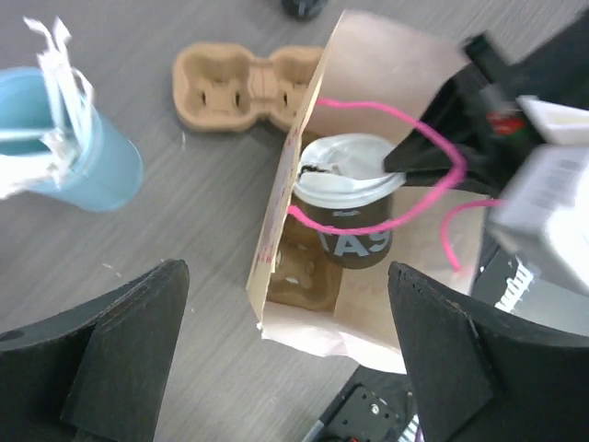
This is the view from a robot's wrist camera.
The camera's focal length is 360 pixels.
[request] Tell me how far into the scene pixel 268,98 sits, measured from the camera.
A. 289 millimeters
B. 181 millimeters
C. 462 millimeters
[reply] C
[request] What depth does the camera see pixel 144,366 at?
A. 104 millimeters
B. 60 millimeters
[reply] A
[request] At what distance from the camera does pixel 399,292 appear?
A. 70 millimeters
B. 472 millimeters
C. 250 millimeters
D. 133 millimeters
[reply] D
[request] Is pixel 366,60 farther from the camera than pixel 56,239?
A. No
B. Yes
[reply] A
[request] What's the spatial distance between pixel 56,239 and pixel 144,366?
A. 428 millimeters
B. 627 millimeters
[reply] A
